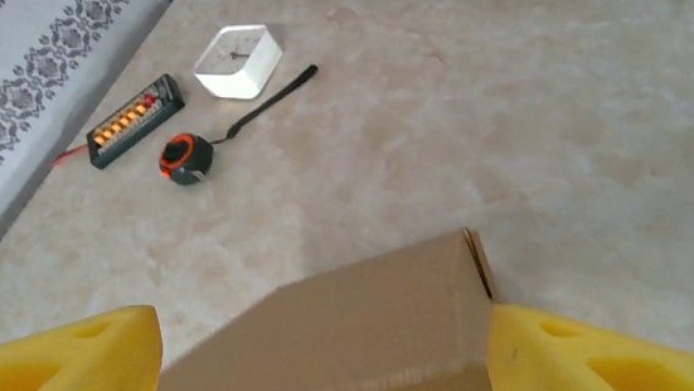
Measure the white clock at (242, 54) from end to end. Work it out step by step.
True size ≈ 10.2 cm
Opposite edges: (216, 96), (261, 24)
Size in the image = sqrt((261 - 216)^2 + (96 - 24)^2) = 85 px
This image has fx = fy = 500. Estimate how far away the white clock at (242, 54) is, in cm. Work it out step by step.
Distance from the camera = focal length * true size / size in the image = 500 * 10.2 / 85 = 60.0 cm
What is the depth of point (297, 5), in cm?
65.9
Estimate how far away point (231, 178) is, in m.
0.53
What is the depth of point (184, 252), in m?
0.50
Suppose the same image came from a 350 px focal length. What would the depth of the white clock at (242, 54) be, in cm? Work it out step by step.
Distance from the camera = focal length * true size / size in the image = 350 * 10.2 / 85 = 42.0 cm
